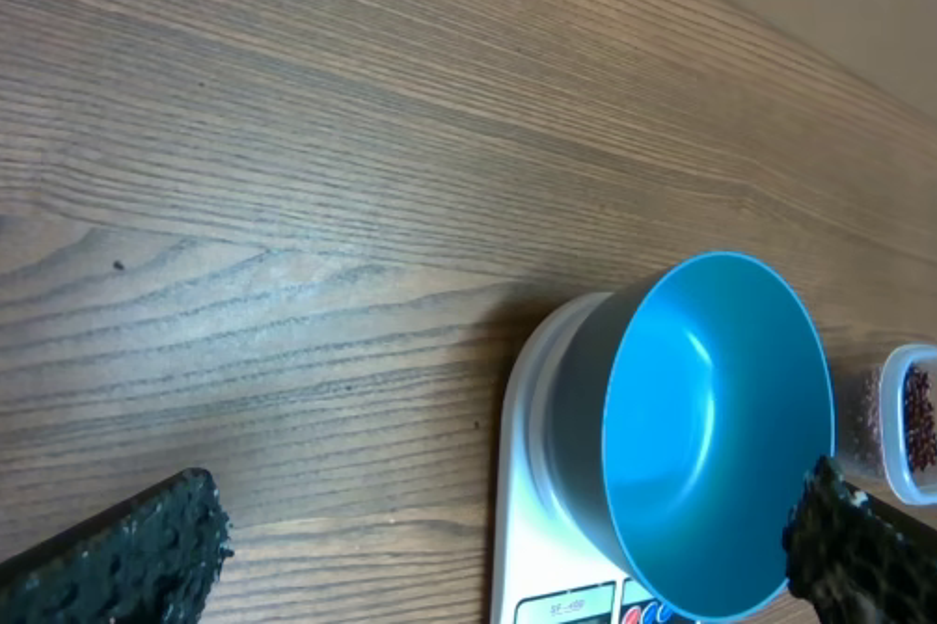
Is the gripper more to the left than the scale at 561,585 is? (yes/no) Yes
Is the bowl at 690,412 left or right of the gripper, and by how much? Report lengths in cm. No need to be exact. 10 to the right
Need the vertical delta between the gripper's pointing axis and the scale in gripper coordinates. Report lengths in cm. No need to be exact. 21 down
Along the line the hand is pointing, how far ahead of the fingertips does the scale lie? Report lengths in cm. No need to be exact. Leave out the unit. 14
What is the depth gap between the gripper fingertips and the bowl at 690,412, along the approach direction only? Report lengths in cm. No need to be exact. Leave out the unit. 23
